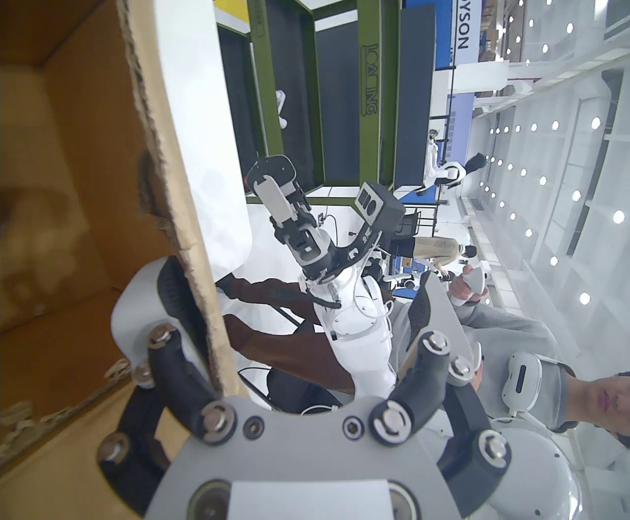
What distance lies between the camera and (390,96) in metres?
0.840

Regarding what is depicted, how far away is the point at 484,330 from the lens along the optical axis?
0.699 meters

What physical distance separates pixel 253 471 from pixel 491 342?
2.842 ft

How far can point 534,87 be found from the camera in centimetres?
345.9

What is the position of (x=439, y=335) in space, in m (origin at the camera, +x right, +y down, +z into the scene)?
(0.049, 0.027, 0.085)

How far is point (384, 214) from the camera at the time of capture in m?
0.250

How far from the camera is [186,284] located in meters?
0.103

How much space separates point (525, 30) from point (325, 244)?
6.778 meters

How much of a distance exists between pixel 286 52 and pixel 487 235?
669.8 cm

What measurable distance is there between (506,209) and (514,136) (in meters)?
1.730

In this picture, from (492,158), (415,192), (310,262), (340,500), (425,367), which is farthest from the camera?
(492,158)

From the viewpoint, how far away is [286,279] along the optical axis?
184.3 cm

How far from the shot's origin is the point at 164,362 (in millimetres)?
71

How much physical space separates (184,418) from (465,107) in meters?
5.956

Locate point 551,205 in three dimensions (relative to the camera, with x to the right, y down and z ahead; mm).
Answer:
(4776, -1099, 4233)

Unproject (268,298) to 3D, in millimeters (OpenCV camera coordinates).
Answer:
(-169, 161, 1048)

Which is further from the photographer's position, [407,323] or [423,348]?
[407,323]

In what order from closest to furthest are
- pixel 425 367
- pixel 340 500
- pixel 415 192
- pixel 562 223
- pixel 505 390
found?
pixel 340 500 → pixel 425 367 → pixel 505 390 → pixel 415 192 → pixel 562 223

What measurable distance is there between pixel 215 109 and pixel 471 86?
18.354 feet

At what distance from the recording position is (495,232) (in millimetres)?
5632

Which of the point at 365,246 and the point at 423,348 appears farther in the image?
the point at 365,246

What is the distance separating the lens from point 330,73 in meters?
0.991

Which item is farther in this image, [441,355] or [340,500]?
[441,355]
